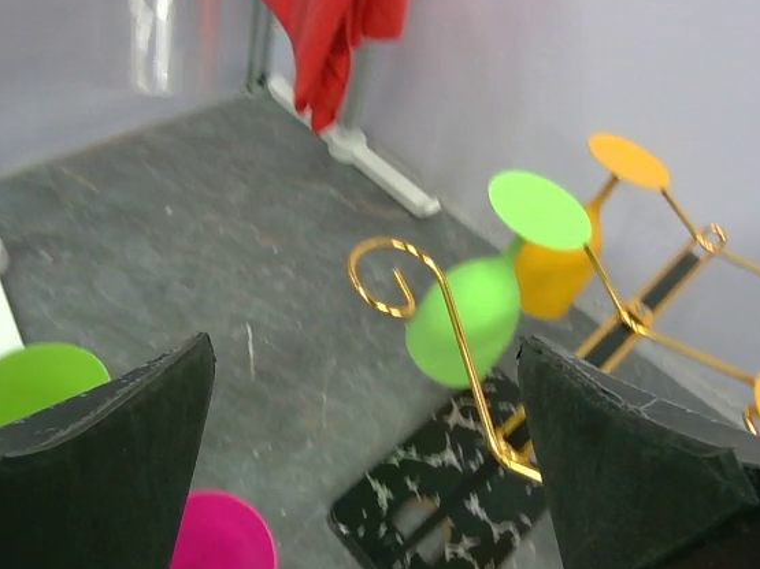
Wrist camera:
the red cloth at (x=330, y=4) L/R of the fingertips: Left
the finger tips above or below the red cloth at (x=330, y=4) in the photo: Below
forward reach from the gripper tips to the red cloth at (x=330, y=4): 426mm
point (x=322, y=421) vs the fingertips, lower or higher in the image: Lower
